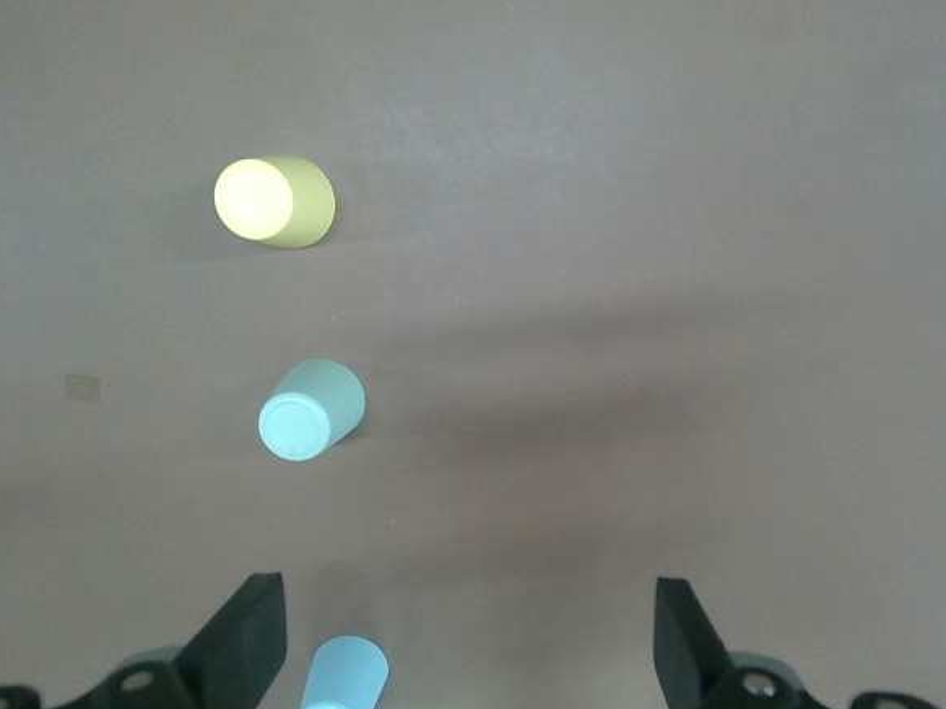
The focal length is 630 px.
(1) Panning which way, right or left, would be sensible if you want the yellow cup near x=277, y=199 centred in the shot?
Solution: left
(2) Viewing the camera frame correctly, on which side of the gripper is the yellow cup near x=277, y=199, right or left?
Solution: left
